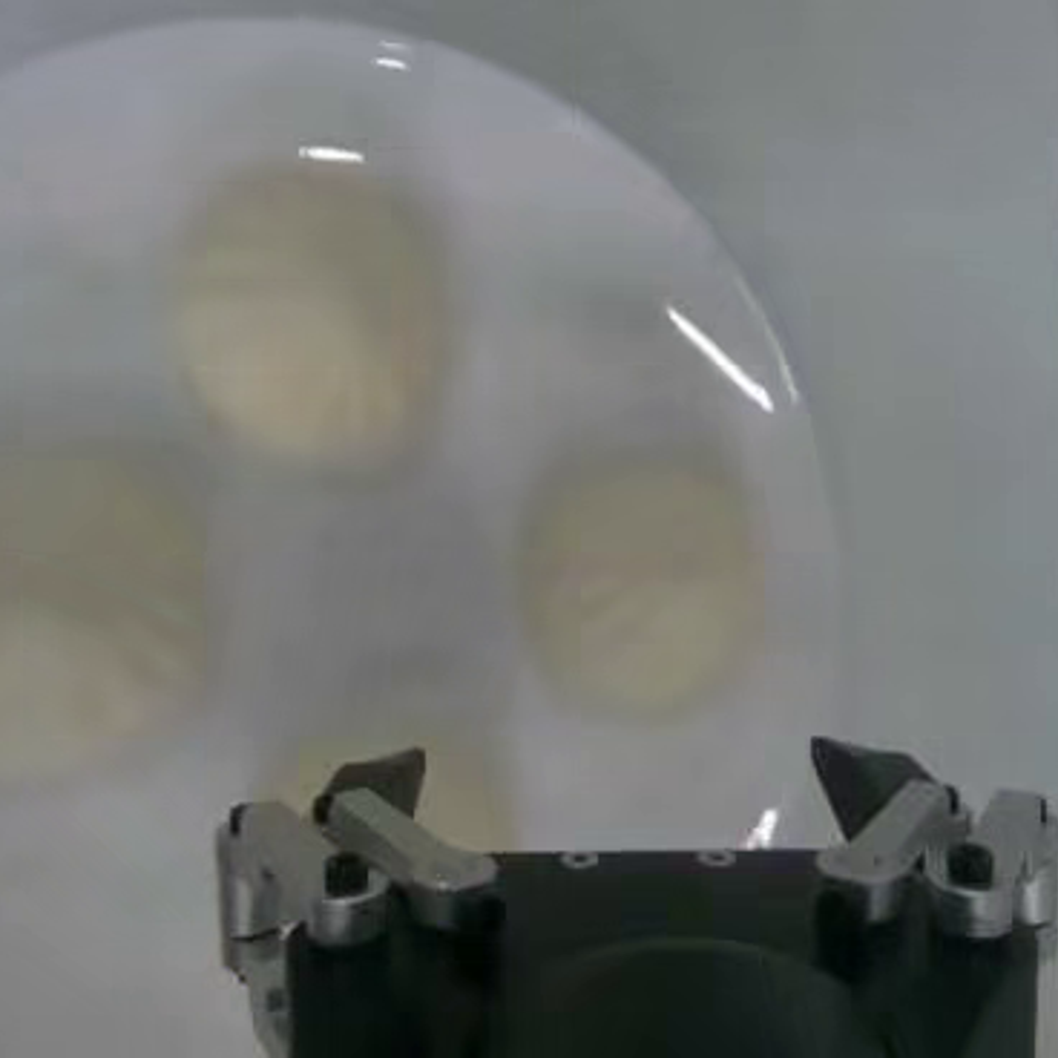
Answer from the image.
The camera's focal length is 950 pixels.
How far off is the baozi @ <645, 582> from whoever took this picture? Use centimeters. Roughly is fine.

32 centimeters or so.

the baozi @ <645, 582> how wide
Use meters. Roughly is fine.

About 0.08 meters.

